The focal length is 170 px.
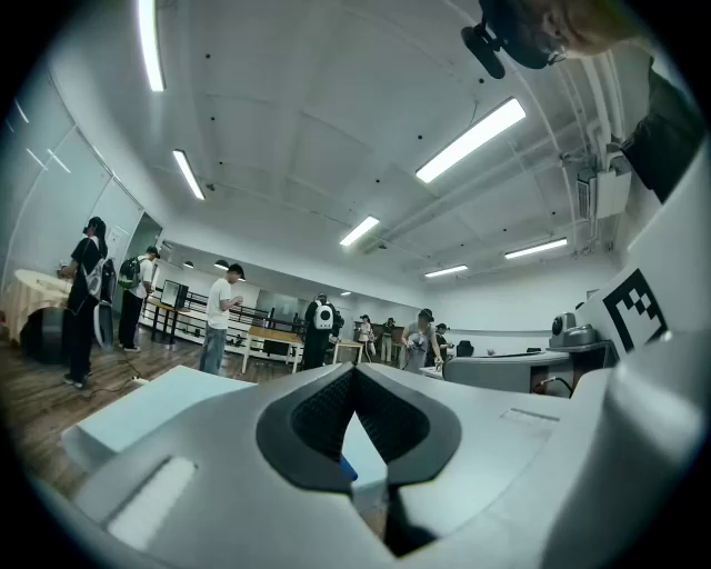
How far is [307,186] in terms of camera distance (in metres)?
3.012

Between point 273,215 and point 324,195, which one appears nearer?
point 324,195

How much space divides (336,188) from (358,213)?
787 millimetres

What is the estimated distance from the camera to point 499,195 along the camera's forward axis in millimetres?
2080

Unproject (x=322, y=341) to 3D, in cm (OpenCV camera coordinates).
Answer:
(-57.4, 109.1, 288.5)

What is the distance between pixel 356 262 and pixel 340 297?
211.1 centimetres

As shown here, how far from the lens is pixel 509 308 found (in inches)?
135.69

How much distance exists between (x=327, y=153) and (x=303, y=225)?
224.0 centimetres

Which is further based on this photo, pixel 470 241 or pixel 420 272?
pixel 420 272

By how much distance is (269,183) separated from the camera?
3011 millimetres

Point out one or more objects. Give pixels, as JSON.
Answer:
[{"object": "blue cloth", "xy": [348, 469]}]

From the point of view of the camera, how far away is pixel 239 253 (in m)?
3.463

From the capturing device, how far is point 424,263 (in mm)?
4973

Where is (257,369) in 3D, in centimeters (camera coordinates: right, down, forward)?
(-181.8, 165.3, 266.0)

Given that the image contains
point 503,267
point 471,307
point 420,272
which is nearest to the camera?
point 503,267

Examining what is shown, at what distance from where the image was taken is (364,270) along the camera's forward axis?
500.5 centimetres

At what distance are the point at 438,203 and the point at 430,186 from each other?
35.8 centimetres

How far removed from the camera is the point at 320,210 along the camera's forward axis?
12.075ft
